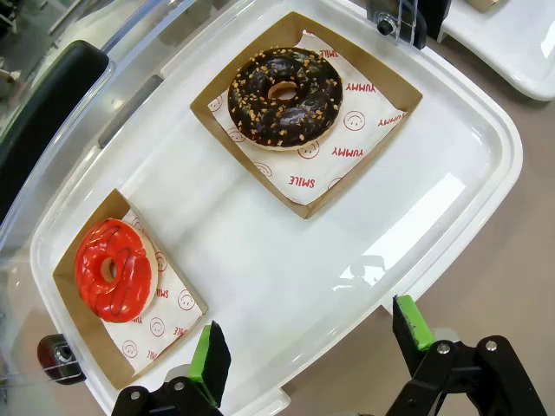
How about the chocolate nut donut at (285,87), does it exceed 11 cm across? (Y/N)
N.
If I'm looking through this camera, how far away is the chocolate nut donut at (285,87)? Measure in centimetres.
23.5
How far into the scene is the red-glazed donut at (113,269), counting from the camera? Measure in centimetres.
24.7
